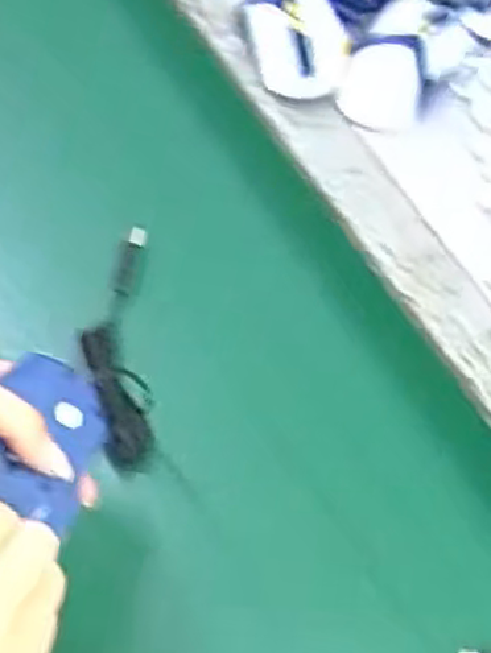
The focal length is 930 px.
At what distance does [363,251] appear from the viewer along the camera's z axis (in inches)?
26.16

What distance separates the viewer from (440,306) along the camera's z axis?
65.0 centimetres

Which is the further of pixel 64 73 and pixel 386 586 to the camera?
pixel 64 73

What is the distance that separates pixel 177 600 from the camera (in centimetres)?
57.6

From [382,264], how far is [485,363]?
99 millimetres

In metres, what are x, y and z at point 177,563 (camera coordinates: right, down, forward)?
(-0.044, 0.152, 0.582)

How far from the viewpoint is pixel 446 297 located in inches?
25.71

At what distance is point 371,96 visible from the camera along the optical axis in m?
0.696

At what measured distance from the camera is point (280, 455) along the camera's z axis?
1.985 ft

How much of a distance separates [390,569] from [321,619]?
54 millimetres

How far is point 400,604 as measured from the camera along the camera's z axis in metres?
0.562

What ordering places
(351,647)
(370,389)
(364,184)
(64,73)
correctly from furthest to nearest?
(64,73) → (364,184) → (370,389) → (351,647)

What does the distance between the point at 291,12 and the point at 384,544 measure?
0.385 m

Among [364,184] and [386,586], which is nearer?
[386,586]

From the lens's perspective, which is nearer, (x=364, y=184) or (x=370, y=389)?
(x=370, y=389)

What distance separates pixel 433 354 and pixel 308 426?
10.0cm

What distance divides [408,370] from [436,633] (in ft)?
0.575

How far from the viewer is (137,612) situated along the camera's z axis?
57.5 cm

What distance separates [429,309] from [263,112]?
193mm

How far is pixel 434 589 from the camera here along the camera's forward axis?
0.562 m

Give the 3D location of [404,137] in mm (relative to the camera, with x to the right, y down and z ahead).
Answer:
(115, -134, 692)

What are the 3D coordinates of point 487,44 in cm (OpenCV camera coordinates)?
(18.0, -20.7, 71.8)

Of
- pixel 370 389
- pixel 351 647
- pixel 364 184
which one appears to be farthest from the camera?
pixel 364 184
